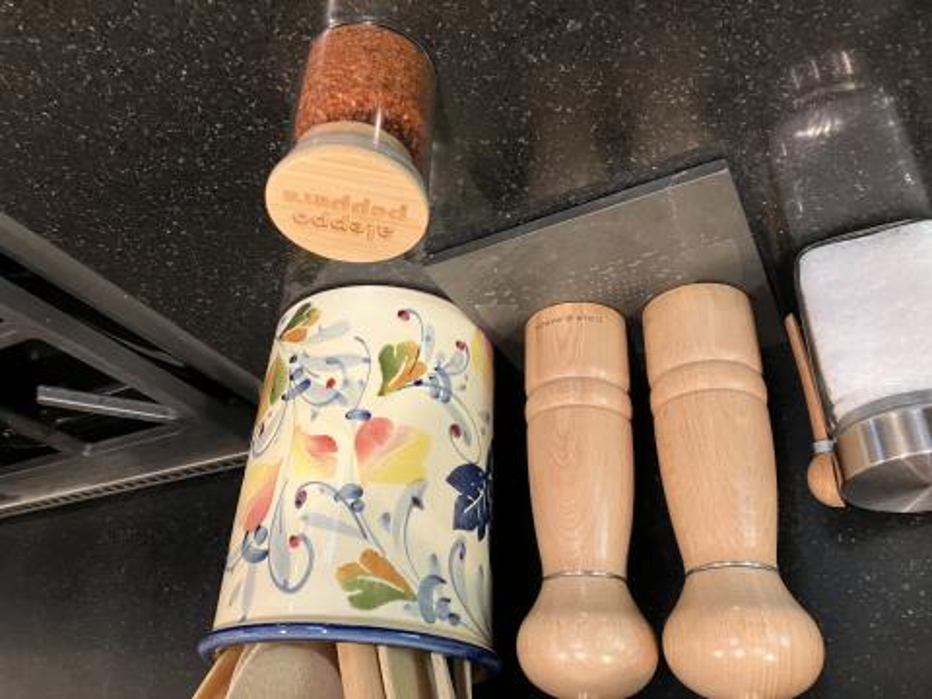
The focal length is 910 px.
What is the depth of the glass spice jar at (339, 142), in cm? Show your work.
Endpoints: (351, 23), (351, 264)
Physical size ≈ 10.7 cm
Size in pixels = 264 - 23 = 241 px
Depth = focal length × physical size / size in pixels = 910 × 10.7 / 241 = 40.4 cm
